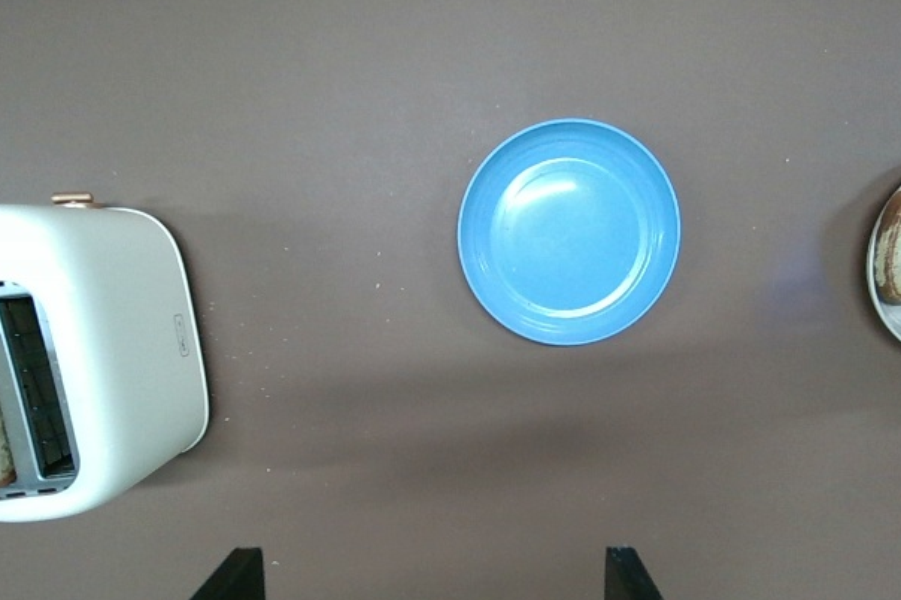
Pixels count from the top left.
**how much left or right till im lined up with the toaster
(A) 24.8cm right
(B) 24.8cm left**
B

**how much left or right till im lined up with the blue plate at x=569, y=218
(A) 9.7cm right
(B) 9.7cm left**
A

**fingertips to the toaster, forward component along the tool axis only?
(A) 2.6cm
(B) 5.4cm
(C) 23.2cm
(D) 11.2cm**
C

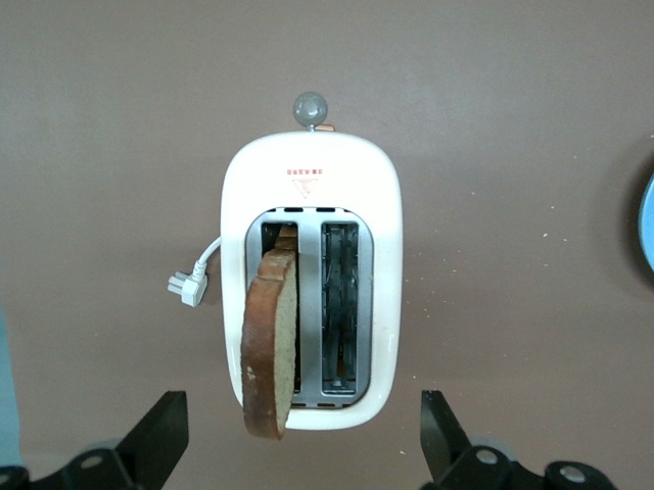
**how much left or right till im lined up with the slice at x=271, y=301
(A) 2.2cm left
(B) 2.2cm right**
A

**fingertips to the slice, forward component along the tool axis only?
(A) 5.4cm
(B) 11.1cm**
A

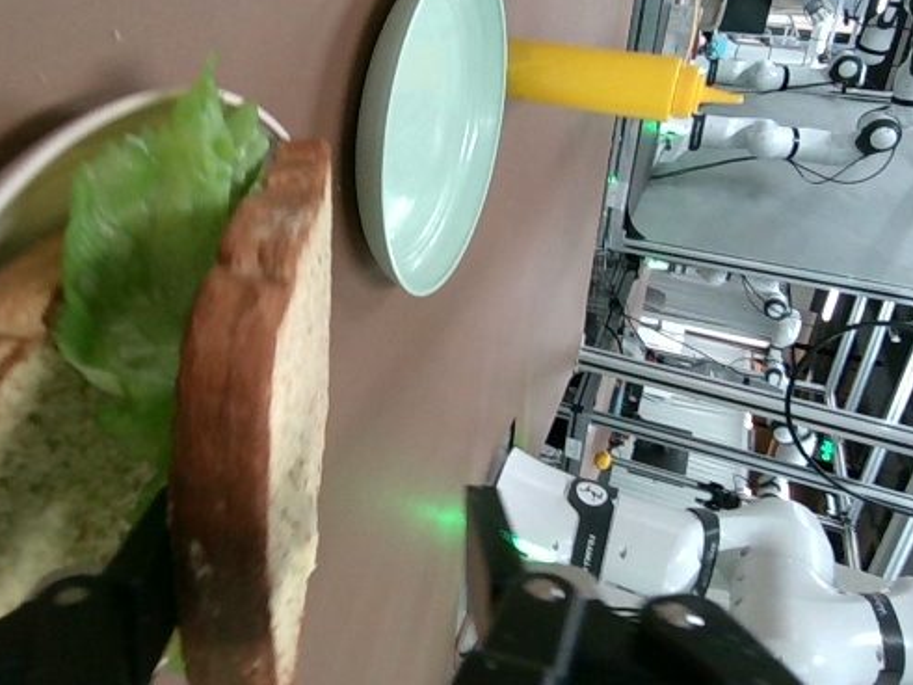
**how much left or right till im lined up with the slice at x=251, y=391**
0.9cm left

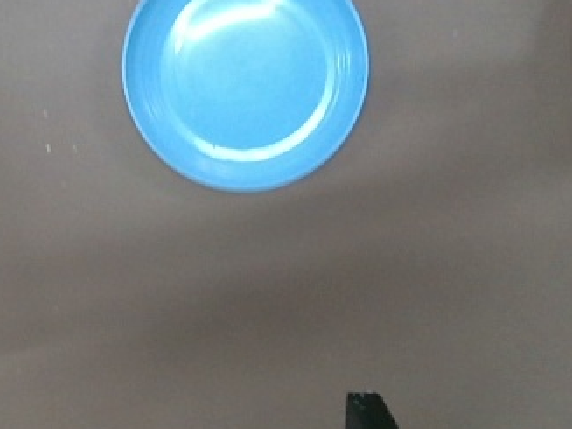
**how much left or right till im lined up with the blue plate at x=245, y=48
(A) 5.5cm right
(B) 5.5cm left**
A

